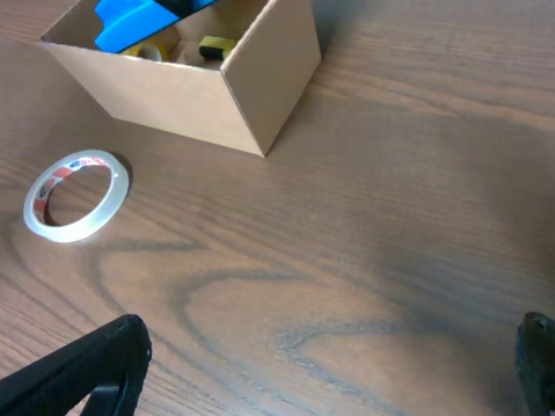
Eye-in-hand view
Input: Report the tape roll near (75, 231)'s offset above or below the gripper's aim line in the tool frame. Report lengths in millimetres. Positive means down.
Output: 84
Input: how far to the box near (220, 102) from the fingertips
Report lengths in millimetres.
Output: 240
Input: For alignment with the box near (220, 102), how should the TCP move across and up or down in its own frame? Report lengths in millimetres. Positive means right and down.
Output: -85, -24
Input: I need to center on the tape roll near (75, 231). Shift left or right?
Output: left
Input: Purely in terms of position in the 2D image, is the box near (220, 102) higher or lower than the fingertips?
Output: Higher.
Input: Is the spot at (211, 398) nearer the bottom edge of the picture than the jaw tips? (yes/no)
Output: Yes.
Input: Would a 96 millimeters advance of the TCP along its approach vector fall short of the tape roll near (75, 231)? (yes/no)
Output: Yes.
